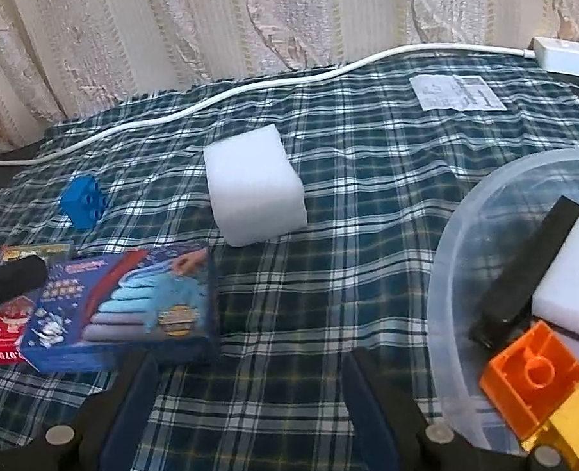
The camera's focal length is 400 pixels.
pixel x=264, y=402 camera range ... 0.157 metres
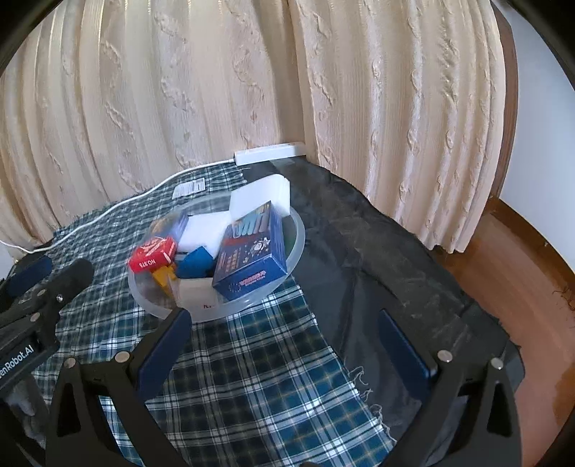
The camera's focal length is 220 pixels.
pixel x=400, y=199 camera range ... 0.695 metres
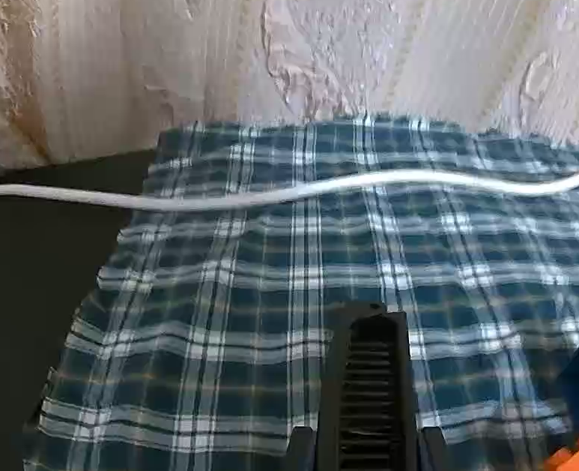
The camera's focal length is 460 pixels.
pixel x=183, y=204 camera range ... 0.252 metres
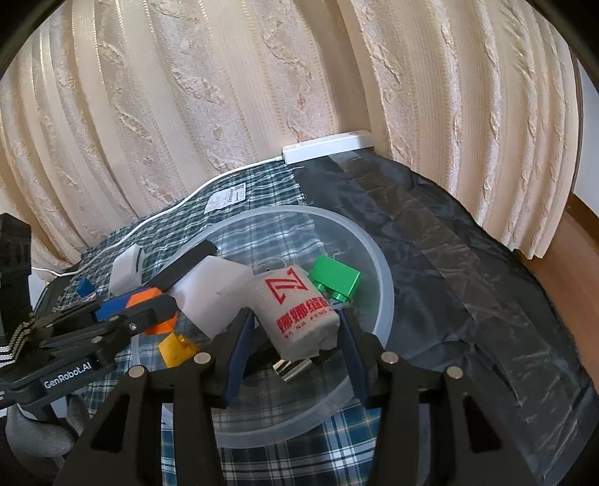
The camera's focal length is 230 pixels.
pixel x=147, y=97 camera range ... 0.290 metres
